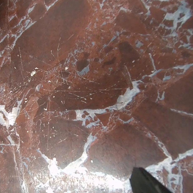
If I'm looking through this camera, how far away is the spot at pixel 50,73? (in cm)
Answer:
About 19 cm
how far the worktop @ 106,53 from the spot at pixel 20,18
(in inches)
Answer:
About 6 in
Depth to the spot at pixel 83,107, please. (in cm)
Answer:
About 19 cm
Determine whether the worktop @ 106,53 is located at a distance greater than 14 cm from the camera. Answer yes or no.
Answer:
Yes
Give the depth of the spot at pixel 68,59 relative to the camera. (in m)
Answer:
About 0.19 m
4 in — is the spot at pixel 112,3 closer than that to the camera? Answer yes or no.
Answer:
No
